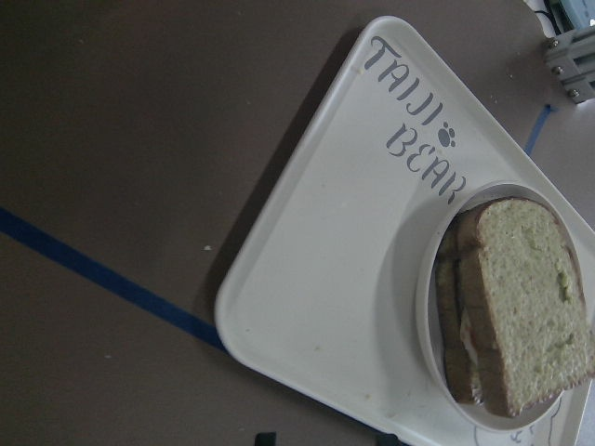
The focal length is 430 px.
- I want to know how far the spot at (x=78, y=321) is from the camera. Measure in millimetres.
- 218 millimetres
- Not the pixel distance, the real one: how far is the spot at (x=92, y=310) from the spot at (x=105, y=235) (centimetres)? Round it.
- 4 centimetres
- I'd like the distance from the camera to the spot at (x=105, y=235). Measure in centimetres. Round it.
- 23 centimetres
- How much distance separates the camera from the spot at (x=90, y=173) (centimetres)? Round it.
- 22 centimetres
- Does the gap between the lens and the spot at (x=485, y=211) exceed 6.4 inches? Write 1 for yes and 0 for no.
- 1
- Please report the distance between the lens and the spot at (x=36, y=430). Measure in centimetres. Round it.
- 21 centimetres
